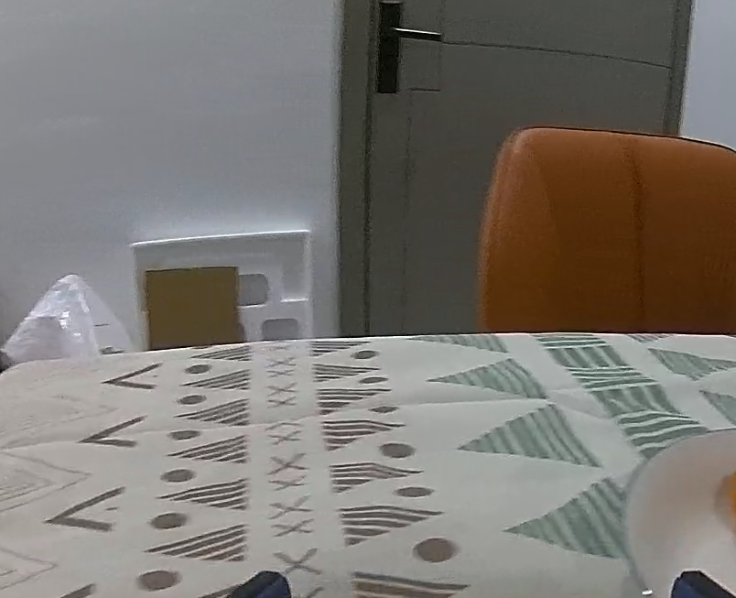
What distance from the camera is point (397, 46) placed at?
1.58 m

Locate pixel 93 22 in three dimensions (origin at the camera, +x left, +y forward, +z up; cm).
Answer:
(70.1, 151.3, 70.7)

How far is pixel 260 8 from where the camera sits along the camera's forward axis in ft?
5.04

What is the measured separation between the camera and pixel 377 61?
1.59 m

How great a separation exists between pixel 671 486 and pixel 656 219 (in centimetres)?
58.8

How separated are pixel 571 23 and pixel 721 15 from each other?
377 millimetres

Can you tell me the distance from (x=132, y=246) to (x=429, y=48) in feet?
2.88

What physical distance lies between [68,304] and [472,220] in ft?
3.35

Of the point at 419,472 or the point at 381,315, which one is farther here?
the point at 381,315

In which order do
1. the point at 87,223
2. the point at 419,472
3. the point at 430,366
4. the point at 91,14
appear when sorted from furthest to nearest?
the point at 87,223 > the point at 91,14 > the point at 430,366 > the point at 419,472

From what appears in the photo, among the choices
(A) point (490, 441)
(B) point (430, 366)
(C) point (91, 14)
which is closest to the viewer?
(A) point (490, 441)

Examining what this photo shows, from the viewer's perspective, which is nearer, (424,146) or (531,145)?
(531,145)

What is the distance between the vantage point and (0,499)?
336 millimetres

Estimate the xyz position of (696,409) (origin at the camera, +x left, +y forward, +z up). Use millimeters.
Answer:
(-218, 412, -70)

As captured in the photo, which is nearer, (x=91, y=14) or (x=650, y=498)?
(x=650, y=498)

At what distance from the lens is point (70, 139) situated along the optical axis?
1.60 metres

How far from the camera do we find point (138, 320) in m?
1.73

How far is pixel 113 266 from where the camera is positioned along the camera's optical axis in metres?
1.70

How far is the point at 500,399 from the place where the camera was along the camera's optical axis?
1.402 ft

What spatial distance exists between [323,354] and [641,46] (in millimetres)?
1486

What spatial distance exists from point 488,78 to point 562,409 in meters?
1.36

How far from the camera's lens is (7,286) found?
1.69 m

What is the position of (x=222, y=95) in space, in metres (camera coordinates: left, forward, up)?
(0.363, 1.596, 0.501)
